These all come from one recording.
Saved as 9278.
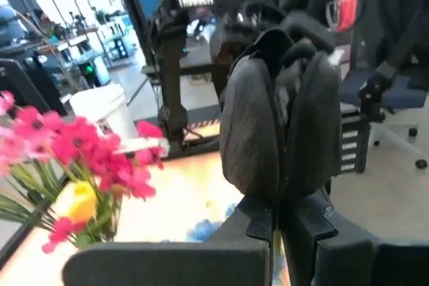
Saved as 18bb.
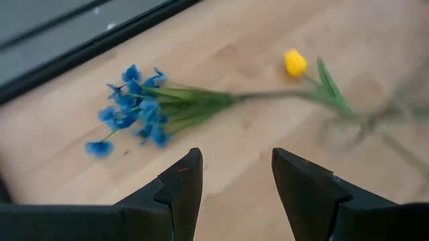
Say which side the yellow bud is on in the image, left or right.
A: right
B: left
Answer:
A: right
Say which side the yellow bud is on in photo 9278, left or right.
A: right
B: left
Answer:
B: left
